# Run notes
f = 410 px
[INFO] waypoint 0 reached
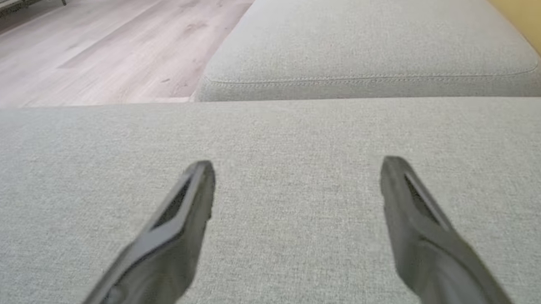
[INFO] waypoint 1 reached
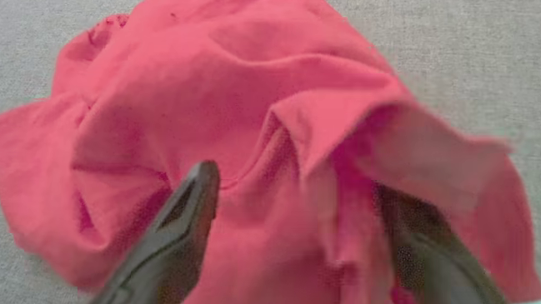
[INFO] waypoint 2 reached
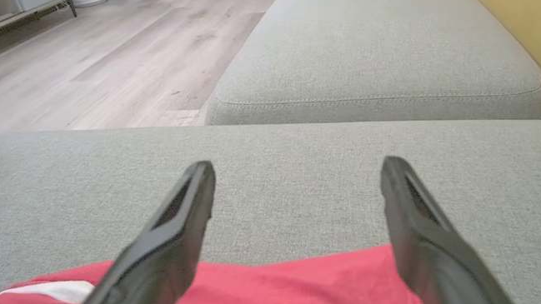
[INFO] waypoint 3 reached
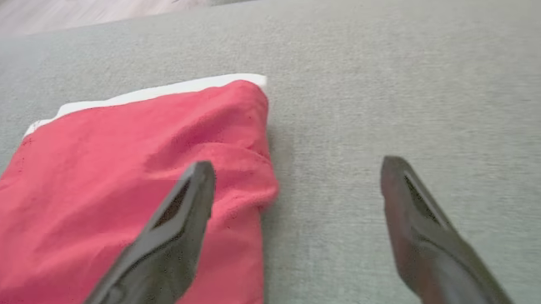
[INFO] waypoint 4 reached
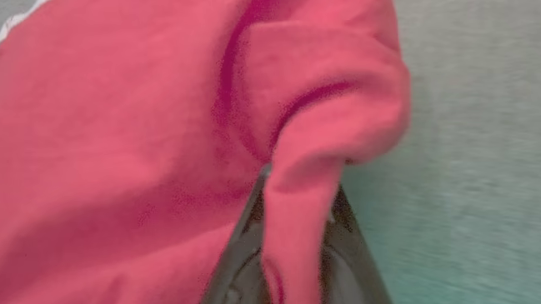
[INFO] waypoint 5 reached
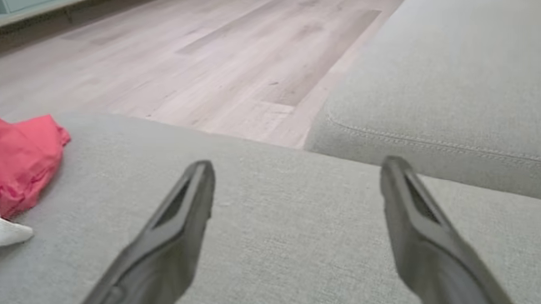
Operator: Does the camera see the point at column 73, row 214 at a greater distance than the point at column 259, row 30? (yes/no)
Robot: No
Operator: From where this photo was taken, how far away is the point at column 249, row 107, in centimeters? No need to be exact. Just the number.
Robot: 138
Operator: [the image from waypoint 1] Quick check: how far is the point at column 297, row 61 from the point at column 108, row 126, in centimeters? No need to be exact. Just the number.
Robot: 6
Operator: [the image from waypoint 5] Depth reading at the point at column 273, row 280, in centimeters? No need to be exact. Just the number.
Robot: 29
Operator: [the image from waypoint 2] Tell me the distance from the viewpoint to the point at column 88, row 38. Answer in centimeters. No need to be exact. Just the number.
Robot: 246
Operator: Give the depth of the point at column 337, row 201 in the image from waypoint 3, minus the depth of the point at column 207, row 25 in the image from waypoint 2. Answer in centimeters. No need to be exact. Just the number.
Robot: -216
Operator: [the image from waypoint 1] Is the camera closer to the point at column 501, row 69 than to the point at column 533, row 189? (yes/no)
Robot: No
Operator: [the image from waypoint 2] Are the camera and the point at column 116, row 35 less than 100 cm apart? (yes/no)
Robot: No
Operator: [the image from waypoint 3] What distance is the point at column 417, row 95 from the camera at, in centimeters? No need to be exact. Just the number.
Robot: 27
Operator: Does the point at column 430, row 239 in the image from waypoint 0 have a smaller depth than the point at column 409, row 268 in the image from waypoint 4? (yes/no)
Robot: Yes
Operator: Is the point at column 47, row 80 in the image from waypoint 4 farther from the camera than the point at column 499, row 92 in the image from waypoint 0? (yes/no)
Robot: No
